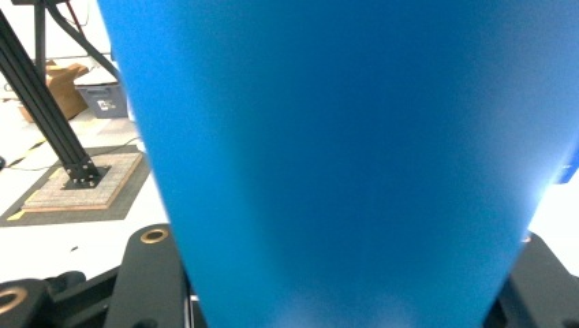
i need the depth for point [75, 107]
272 centimetres
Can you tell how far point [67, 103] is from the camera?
265 centimetres
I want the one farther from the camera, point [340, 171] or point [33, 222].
point [33, 222]
